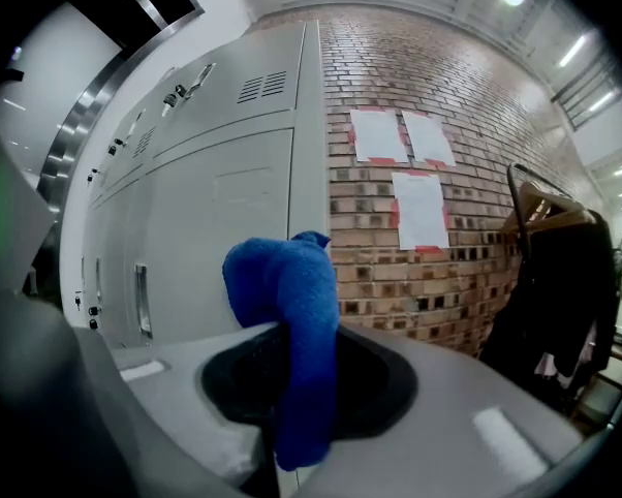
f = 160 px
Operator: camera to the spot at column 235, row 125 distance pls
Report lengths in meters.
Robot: 0.151
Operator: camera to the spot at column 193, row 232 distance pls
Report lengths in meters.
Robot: 0.148
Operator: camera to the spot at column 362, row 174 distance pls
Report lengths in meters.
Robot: 0.541
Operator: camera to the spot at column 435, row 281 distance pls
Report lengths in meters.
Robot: 0.483
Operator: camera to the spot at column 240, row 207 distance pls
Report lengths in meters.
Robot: 0.141
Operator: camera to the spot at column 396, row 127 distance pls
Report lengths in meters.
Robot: 0.530
